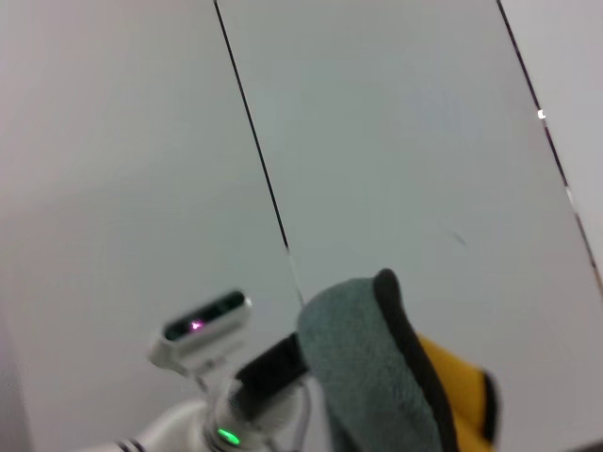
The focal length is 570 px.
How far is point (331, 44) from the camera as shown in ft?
2.67

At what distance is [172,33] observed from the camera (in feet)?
2.68

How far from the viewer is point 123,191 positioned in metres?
0.79

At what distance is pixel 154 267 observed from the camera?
2.558 feet

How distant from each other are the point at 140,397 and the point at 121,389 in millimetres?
29

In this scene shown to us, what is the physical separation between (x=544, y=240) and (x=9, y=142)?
0.74m

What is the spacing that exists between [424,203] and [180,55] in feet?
1.32

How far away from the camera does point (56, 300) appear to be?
0.78 meters

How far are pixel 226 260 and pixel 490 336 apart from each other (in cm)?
36.8

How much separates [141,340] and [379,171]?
0.40 meters

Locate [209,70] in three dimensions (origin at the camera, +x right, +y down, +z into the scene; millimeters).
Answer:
(-139, -223, 810)

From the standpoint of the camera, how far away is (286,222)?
0.79 m

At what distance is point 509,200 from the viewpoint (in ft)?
2.56

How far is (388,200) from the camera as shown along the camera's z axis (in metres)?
0.79

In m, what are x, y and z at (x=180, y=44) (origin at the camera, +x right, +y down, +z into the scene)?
(-0.181, -0.260, 0.815)

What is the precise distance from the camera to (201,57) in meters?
0.81

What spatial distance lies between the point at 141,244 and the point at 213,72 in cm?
26.2

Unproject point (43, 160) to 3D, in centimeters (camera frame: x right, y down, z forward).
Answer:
(-36.5, -9.3, 79.7)
